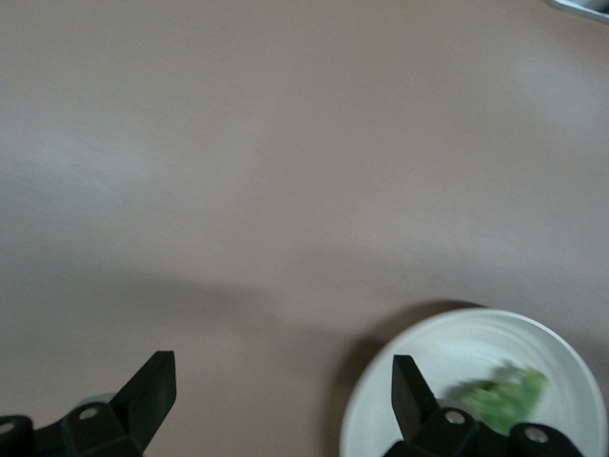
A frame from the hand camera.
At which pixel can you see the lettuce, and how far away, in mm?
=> (500, 395), 269 millimeters
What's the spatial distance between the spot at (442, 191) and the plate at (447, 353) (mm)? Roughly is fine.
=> 122 millimeters
